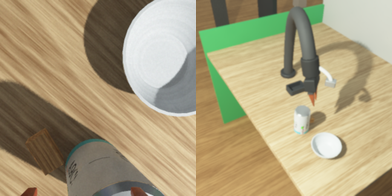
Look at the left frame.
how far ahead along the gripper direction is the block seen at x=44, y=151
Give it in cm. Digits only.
10.8
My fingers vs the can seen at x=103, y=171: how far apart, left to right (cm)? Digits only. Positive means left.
-1.4
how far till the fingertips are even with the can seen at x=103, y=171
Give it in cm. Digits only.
4.7
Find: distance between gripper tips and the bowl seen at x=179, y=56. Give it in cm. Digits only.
21.3
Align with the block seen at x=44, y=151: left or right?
left
